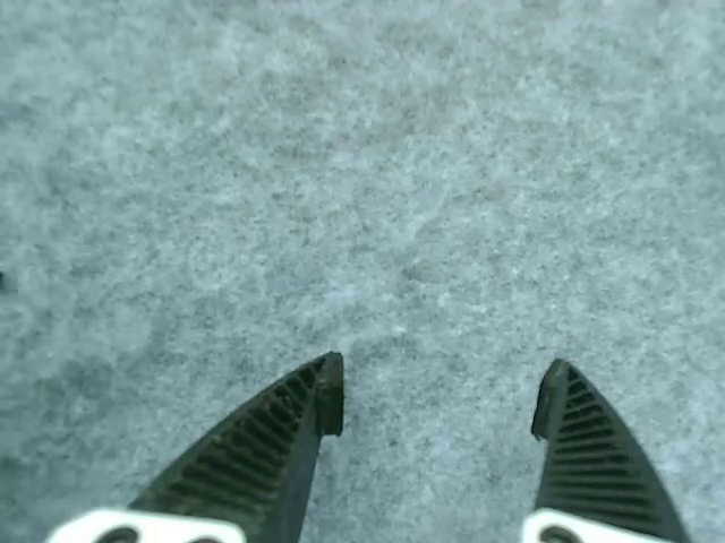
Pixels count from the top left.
The segment joining the grey carpet at (341, 170) and point (188, 258) has a length of 4.4 cm.
Point (614, 511) and the grey carpet at (341, 170) differ in depth, and the closer of them is point (614, 511).
Seen from the camera, point (506, 282) lies at a depth of 13.2 cm.
Point (641, 139) is at a depth of 13.7 cm.
The 3D distance between point (614, 511) and point (597, 198) comes to 8.3 cm.
